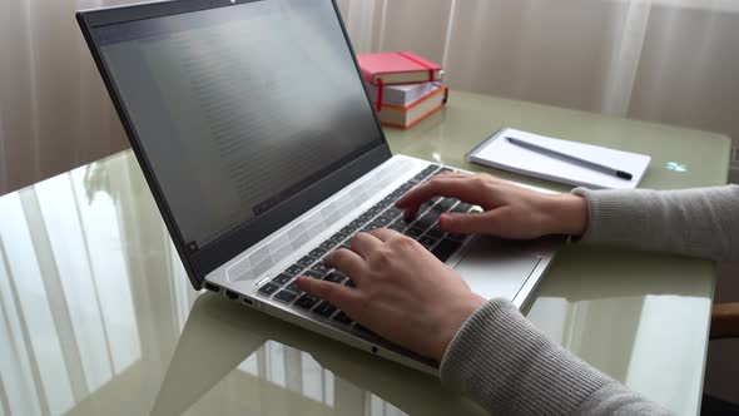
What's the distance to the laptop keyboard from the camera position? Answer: 100.7 cm
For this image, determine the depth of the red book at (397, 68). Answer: 134.6 cm
